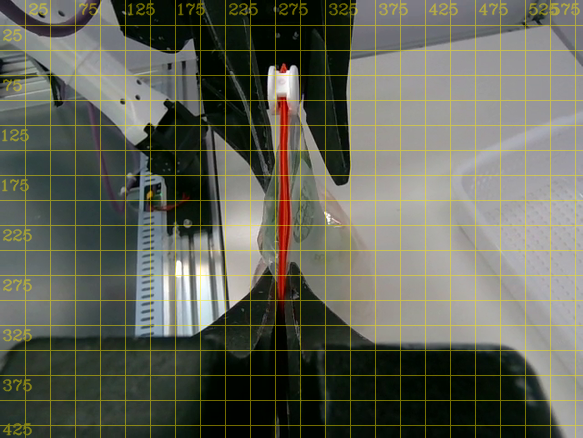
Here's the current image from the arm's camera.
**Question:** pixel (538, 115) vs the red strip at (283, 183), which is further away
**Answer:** Pixel (538, 115), by depth.

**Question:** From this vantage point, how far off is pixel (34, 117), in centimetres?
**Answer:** Close to 69.9 cm.

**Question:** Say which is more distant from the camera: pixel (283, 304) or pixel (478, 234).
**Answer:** That would be pixel (478, 234).

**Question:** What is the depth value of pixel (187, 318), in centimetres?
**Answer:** It's roughly 49.7 cm from the lens.

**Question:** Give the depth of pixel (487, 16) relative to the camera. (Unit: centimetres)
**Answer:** 76.9 cm or so.

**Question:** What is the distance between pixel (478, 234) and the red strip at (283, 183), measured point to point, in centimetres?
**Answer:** About 43.8 cm apart.

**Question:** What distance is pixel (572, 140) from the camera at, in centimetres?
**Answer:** Estimated at 50.1 cm.

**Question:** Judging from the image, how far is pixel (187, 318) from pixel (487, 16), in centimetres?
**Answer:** ~85.9 cm

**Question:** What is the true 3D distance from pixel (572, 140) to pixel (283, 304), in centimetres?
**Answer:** Estimated: 58.3 cm.

